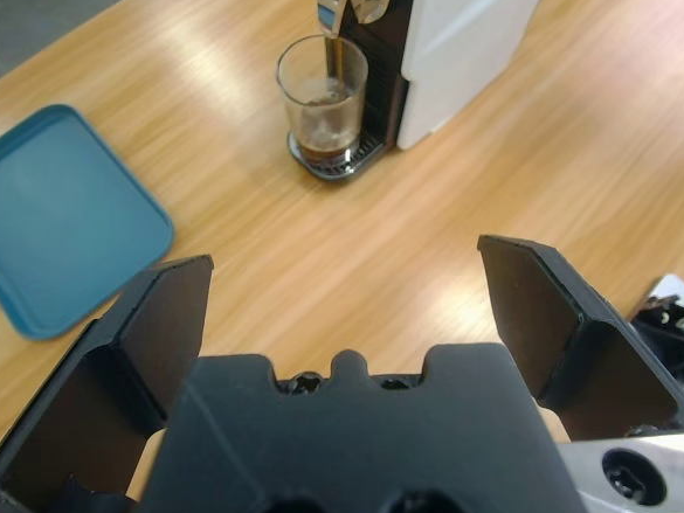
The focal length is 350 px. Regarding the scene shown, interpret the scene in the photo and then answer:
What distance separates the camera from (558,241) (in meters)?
0.353

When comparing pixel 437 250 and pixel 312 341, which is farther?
pixel 437 250

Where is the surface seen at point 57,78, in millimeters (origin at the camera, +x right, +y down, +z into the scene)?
(-339, -212, 426)

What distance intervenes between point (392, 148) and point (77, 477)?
14.97 inches

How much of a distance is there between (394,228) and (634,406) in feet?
0.992

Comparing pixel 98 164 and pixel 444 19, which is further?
pixel 98 164

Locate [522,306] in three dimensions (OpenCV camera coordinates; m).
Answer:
(0.049, 0.014, 0.094)

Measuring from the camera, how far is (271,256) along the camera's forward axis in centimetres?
35.1

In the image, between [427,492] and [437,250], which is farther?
[437,250]

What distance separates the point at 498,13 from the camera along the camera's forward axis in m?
0.302

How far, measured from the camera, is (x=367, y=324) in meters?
0.327

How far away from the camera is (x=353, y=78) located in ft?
1.014

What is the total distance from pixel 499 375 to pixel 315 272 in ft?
0.973

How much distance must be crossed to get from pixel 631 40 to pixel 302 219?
1.584 ft

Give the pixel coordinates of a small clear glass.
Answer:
[323, 99]

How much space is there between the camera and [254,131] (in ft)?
1.310

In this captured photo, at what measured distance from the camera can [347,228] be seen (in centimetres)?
36.0

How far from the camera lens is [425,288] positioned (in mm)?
338
